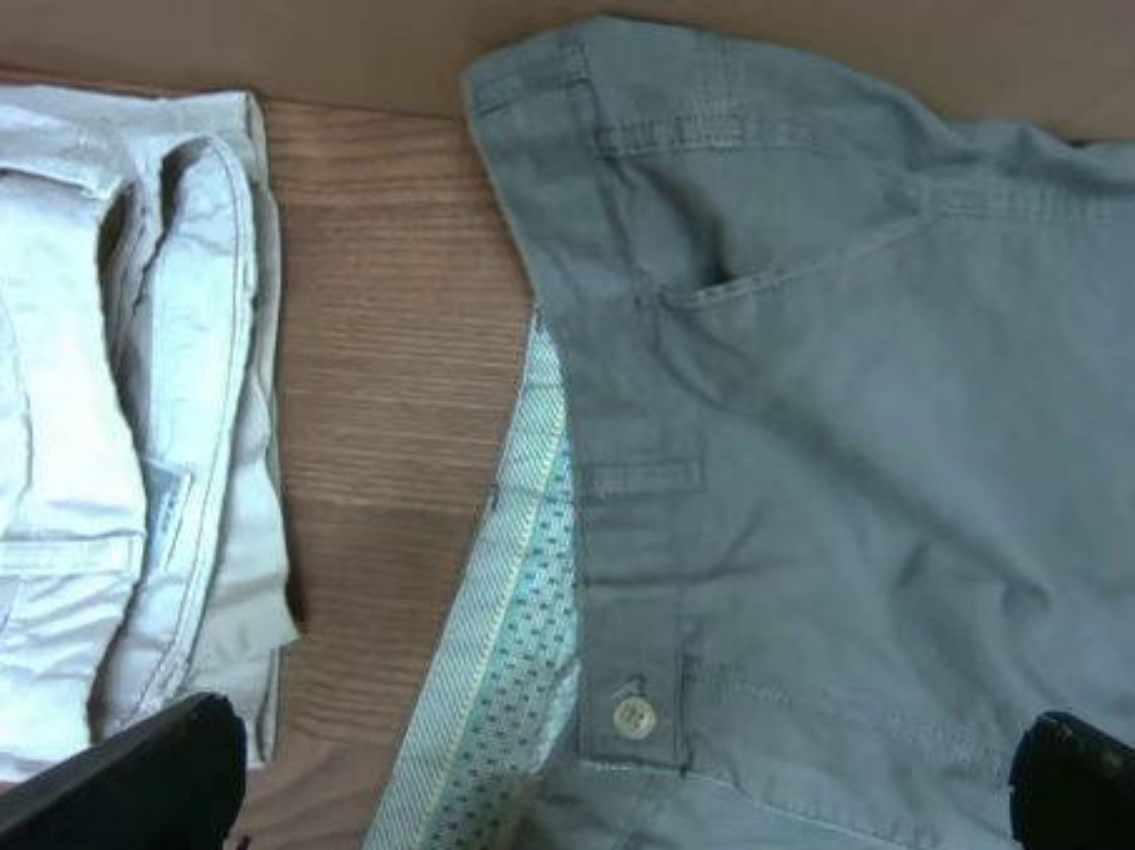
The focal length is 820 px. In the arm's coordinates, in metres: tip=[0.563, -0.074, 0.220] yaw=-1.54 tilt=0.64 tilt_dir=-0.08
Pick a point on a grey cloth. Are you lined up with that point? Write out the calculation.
Grey cloth: pixel (990, 367)
Where the gripper would land if it went straight down: (581, 642)
Gap right in the image ≈ 0.171 m
Gap up in the image ≈ 0.115 m
Image right, in the arm's axes = (cos(yaw), sin(yaw)) = (cos(-1.54), sin(-1.54)) = (0.031, -1.000)
Image up, in the arm's axes = (-sin(yaw), cos(yaw)) = (1.000, 0.031)
Move = gap right × image right + gap up × image up = 0.171 × (0.031, -1.000) + 0.115 × (1.000, 0.031) = (0.120, -0.167) m
Goal = tip + move = (0.563, -0.074) + (0.120, -0.167) = (0.683, -0.241) m
Distance to move = √(0.120² + (-0.167)²) = 0.206 m
Lined up (within 0.02 m)? 0.206 ≥ 0.02, so no
